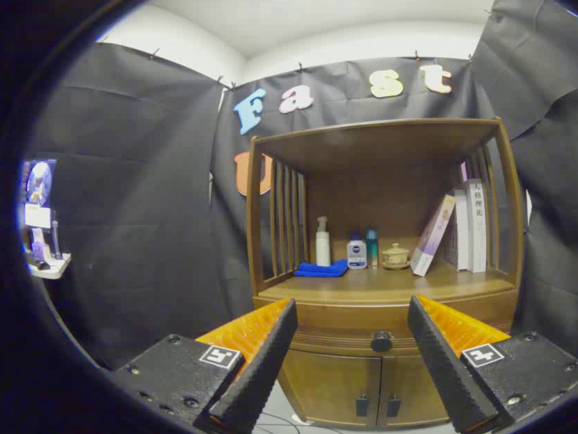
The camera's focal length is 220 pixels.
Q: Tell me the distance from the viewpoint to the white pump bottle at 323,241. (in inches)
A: 28.3 in from the camera.
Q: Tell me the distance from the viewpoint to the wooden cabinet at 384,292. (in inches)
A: 16.1 in from the camera.
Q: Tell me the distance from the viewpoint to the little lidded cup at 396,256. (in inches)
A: 23.0 in from the camera.
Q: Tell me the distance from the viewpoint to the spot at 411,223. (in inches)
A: 25.2 in from the camera.
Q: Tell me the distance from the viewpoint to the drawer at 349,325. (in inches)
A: 14.5 in from the camera.
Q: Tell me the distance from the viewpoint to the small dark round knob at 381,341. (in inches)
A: 11.9 in from the camera.
